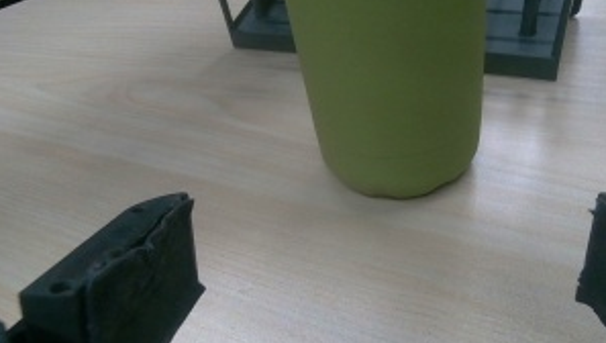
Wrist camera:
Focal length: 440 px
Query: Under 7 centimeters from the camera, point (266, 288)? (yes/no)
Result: no
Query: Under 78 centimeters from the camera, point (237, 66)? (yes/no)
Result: yes
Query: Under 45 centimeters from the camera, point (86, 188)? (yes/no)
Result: yes
